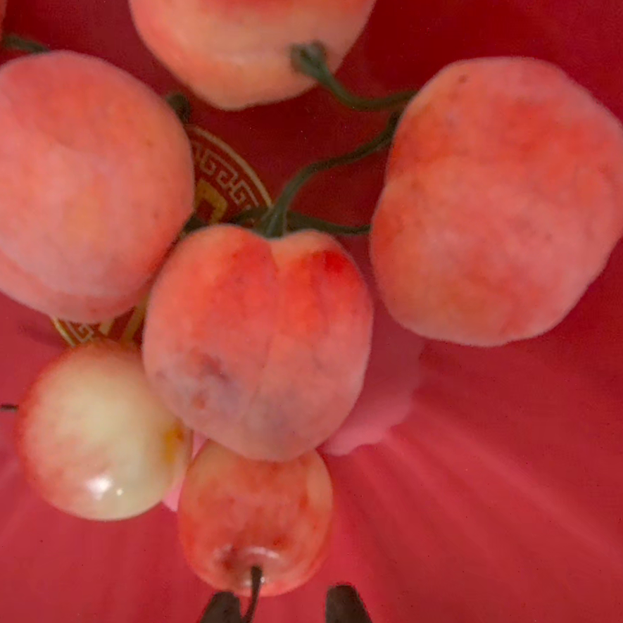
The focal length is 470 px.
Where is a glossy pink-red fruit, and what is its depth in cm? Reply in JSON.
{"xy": [502, 212], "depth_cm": 6.6}
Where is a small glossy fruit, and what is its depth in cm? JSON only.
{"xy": [103, 446], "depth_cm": 9.0}
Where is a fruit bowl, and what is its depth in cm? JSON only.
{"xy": [605, 511], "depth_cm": 9.1}
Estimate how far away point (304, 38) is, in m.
0.069
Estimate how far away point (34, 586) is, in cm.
12.5
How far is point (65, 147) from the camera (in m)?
0.066
